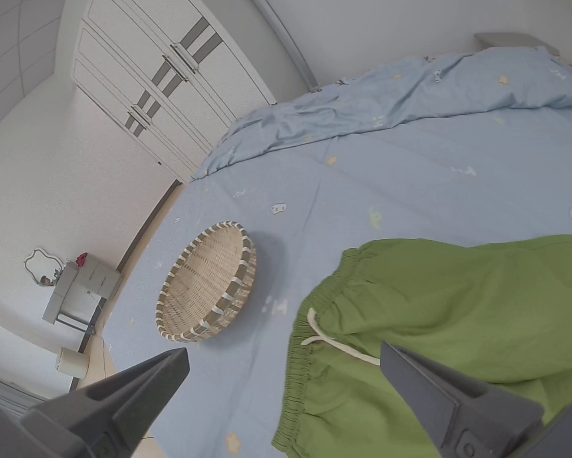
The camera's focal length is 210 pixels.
In camera coordinates, pixel (409, 219) has a depth of 12 inches.
Taking depth into account, pixel (406, 121) and pixel (461, 171) are 9 inches apart.
In camera coordinates, pixel (267, 145) has a depth of 29 inches.
Seen from the camera, pixel (179, 269) lies at a depth of 19 inches.
Along the camera's viewing axis, pixel (406, 121) is 18 inches out.
Along the camera's viewing axis, pixel (130, 217) is 102 inches out.
In the depth comparison of pixel (461, 171) and pixel (324, 323), the closer one is pixel (324, 323).
